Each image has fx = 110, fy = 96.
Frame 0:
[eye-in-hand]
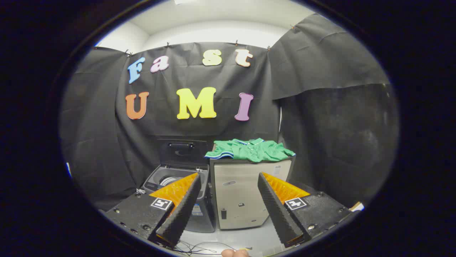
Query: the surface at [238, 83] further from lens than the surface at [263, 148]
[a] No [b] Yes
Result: b
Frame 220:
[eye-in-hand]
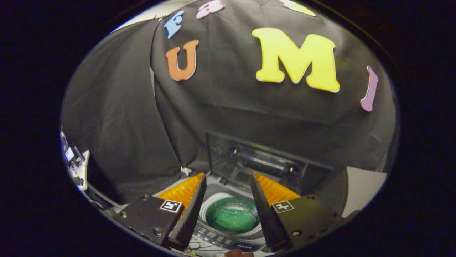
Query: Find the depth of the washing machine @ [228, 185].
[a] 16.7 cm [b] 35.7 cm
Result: b
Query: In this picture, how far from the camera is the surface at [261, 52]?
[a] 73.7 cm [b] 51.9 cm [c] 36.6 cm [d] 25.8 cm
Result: c
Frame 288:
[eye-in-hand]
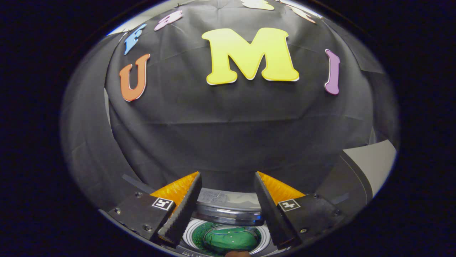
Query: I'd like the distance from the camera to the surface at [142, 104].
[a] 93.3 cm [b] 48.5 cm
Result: b
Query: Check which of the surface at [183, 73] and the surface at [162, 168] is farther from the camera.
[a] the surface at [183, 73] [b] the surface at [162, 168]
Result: b
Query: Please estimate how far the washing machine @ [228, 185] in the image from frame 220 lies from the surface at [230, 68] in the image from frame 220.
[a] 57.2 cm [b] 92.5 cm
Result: a
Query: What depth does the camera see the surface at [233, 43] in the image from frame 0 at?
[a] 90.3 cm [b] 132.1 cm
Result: a
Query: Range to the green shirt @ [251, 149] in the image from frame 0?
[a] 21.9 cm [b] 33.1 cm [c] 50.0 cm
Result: c
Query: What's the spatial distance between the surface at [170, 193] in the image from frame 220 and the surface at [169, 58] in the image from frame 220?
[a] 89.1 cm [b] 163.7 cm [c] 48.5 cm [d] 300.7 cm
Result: a
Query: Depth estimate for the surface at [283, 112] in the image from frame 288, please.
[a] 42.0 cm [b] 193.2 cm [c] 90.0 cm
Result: a
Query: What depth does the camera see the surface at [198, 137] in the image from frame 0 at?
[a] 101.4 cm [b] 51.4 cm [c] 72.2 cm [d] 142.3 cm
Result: a
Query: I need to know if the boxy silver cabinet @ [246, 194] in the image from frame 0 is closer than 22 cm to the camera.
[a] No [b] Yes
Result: a
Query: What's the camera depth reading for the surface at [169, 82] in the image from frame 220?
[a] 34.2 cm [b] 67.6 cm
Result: b
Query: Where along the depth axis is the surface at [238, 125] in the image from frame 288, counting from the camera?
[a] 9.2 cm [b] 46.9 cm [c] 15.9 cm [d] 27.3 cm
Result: b
